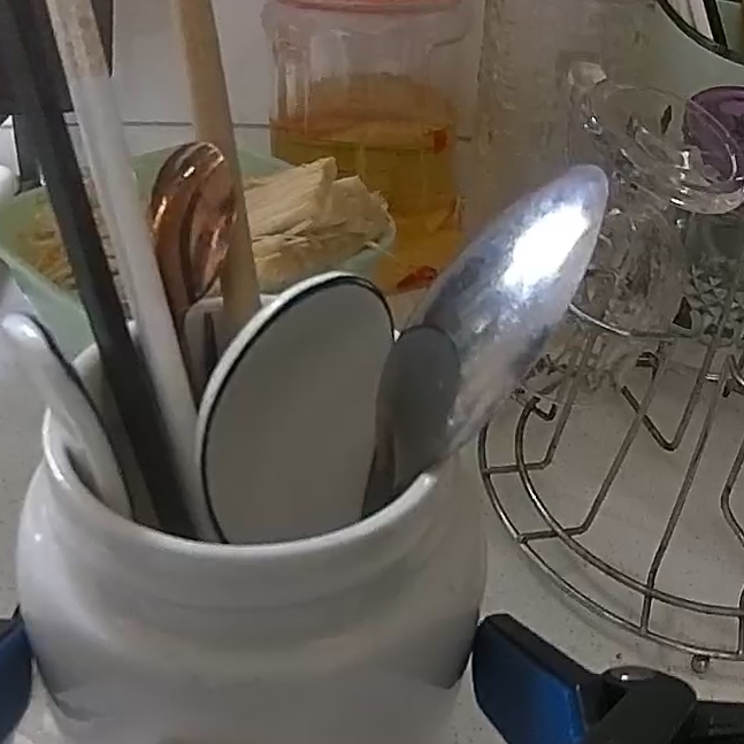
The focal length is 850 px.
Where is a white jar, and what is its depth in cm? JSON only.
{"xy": [250, 705], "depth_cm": 10.8}
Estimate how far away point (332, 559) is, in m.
0.101
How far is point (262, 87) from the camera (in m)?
0.459
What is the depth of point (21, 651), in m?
0.123
